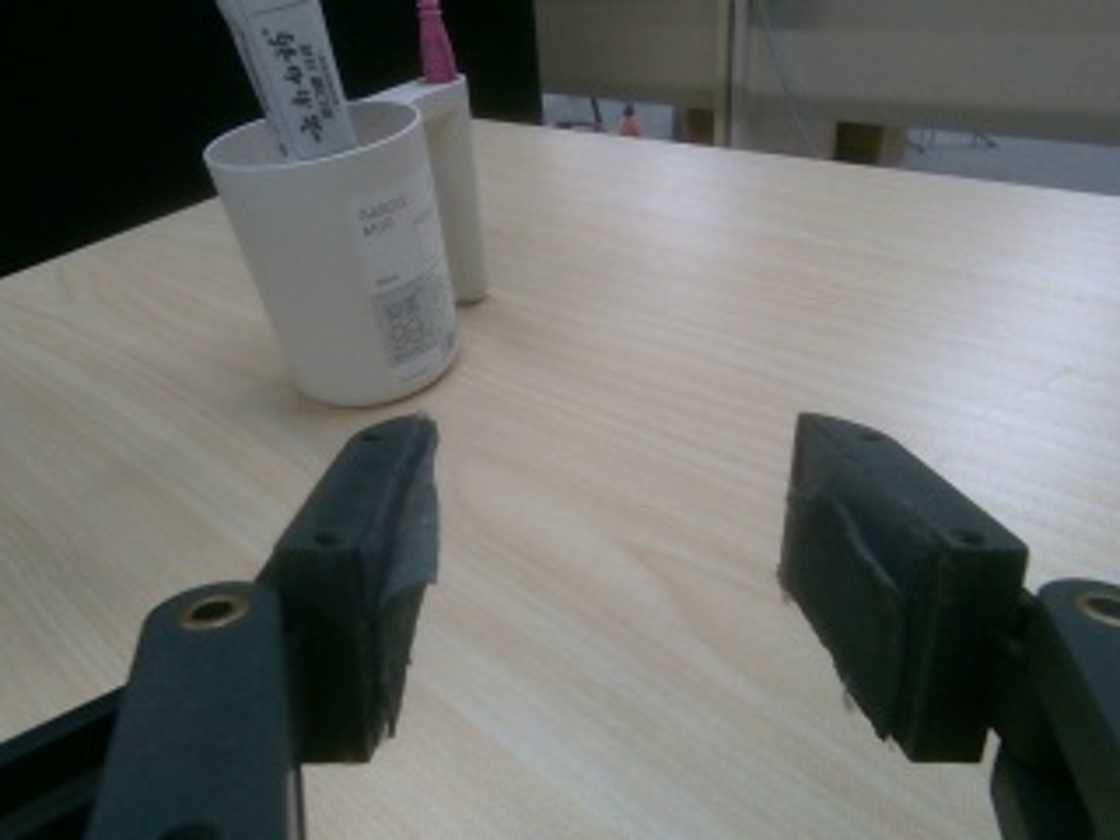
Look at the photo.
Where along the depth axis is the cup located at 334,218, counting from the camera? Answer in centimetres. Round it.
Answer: 24 centimetres
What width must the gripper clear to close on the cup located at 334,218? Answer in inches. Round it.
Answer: 3 inches
